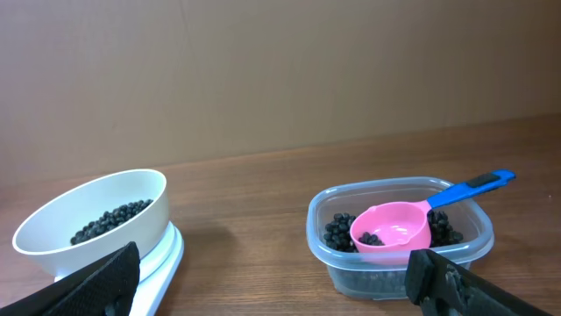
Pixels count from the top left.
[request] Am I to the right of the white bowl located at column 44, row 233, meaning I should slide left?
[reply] yes
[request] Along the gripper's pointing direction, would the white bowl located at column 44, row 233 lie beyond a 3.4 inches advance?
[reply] yes
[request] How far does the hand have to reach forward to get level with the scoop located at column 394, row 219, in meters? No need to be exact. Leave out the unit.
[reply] 0.17
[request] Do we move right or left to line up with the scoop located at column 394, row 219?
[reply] right
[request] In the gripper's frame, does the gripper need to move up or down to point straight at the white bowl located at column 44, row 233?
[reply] down
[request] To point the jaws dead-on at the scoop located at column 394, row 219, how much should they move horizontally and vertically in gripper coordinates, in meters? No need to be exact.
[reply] 0.12 to the right / 0.11 down
